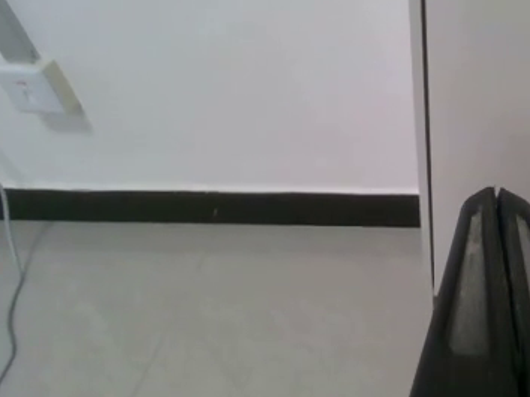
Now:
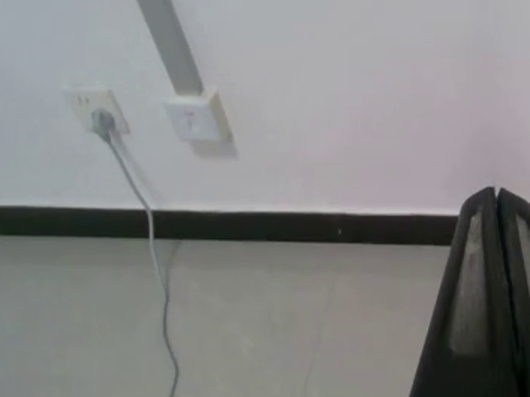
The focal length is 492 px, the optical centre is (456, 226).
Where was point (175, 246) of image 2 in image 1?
[43, 228]
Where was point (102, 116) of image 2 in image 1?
out of view
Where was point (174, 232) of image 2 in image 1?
[38, 214]
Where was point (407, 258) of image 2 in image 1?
[280, 237]
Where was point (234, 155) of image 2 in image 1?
[87, 129]
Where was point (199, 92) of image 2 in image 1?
[33, 59]
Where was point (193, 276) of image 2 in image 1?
[57, 256]
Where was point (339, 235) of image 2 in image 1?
[210, 214]
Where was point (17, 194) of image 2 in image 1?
out of view
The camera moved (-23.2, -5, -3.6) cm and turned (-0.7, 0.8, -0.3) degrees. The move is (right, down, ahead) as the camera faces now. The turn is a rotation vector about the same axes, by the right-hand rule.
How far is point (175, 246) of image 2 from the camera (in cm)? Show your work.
Match in image 1: (43, 228)
Lens distortion: small
Without the rotation = (43, 228) rotated by (0.7, -0.8, 0.3) degrees = (31, 220)
Parallax in x = 31 - 175 = -144 px
Pixels from centre = 31 - 456 = -425 px
Depth = (focal length * move right - pixels from centre * move ahead) / parallax = (492 * (-23.2) - (-425) * (-3.6)) / (-144) = (-11414.4 - 1530) / (-144) = -12944.4 / (-144) = 89.9 cm
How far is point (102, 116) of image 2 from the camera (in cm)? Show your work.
Match in image 1: out of view, so can't triangulate
Depth by eye ~ 74.2 cm
